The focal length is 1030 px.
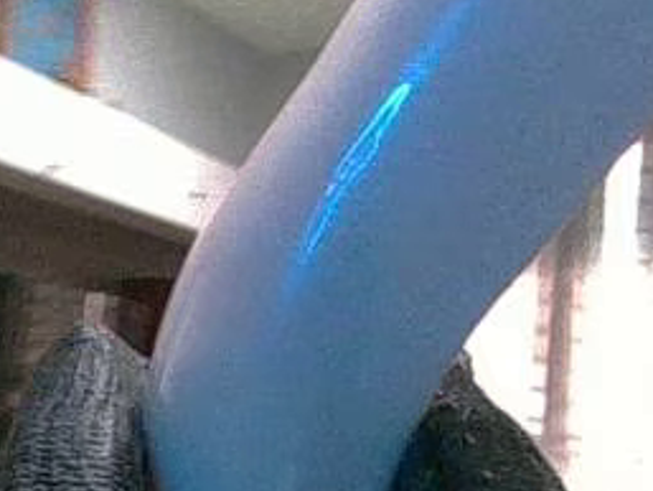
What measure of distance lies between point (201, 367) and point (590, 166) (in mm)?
37

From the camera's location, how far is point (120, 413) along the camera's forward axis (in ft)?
0.247

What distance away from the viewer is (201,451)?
2.85 inches

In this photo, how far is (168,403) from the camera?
2.91 inches

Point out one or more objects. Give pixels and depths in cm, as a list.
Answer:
- pale blue dustpan handle (410, 207): 7.5 cm

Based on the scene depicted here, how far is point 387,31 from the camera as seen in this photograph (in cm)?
7.6

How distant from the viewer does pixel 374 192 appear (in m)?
0.074

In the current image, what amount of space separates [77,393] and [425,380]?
2.6 centimetres

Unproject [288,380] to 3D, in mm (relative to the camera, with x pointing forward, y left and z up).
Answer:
(73, 3, -10)

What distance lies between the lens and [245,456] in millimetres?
73

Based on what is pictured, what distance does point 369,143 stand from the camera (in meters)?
0.074

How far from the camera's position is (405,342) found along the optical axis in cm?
7.6

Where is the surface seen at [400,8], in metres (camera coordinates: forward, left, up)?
(0.077, -0.005, 0.017)
